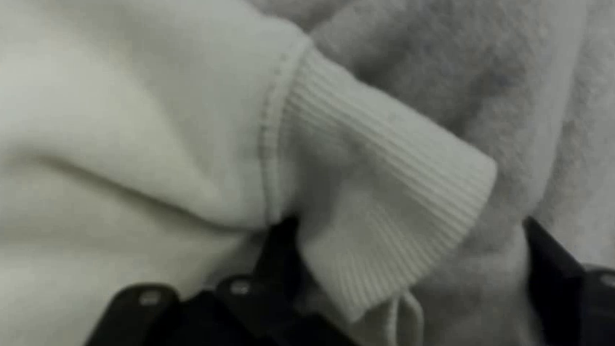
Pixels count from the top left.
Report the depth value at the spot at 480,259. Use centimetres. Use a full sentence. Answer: The spot at 480,259 lies at roughly 13.7cm from the camera.
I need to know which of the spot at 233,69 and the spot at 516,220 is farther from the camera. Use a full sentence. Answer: Of the spot at 233,69 and the spot at 516,220, the camera is farther from the spot at 516,220.
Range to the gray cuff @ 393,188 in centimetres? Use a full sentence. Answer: From the lens, the gray cuff @ 393,188 is about 11.5cm away.
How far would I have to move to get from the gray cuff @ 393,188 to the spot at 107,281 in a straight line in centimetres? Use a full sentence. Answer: Measured point to point, the gray cuff @ 393,188 and the spot at 107,281 are 7.5cm apart.
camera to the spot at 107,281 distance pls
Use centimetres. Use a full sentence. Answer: The range from the camera to the spot at 107,281 is 13.3cm.
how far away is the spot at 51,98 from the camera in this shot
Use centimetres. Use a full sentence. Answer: The estimated depth of the spot at 51,98 from the camera is 12.2cm.
